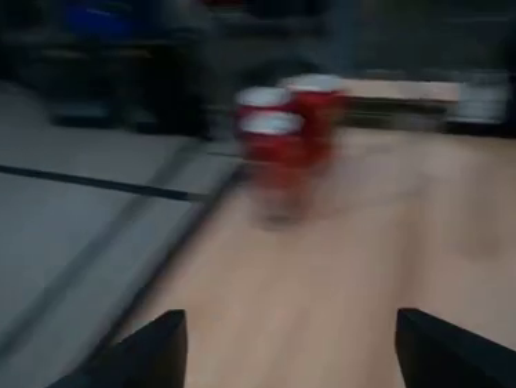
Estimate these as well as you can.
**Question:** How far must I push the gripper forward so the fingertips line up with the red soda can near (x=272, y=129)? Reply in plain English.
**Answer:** Moving straight along its axis, the tool tip reaches the level of the red soda can near (x=272, y=129) after 42.8cm.

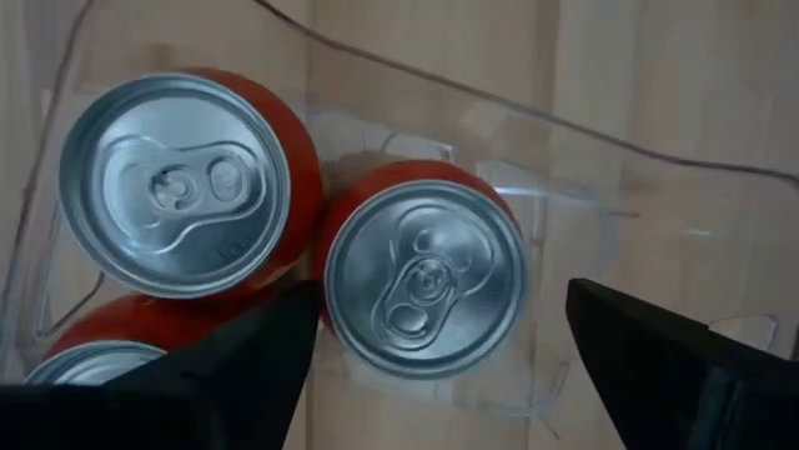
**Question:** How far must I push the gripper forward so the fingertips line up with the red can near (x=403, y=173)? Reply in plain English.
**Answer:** Moving straight along its axis, the tool tip reaches the level of the red can near (x=403, y=173) after 2.0cm.

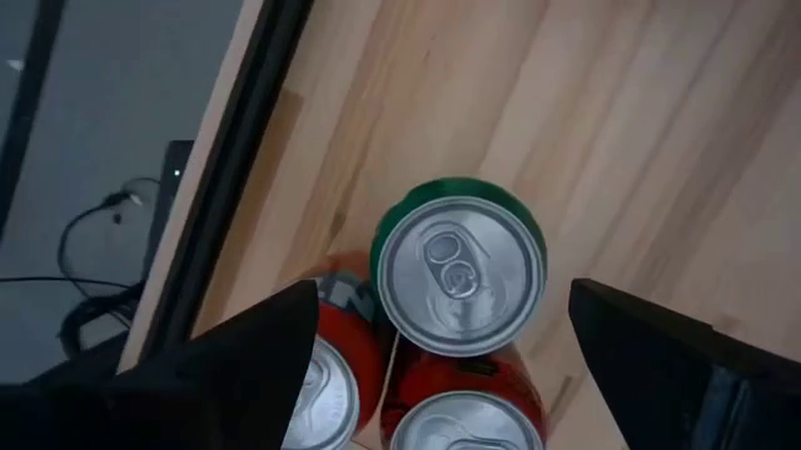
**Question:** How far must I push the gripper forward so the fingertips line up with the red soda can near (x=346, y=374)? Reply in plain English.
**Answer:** Moving straight along its axis, the tool tip reaches the level of the red soda can near (x=346, y=374) after 1.9cm.

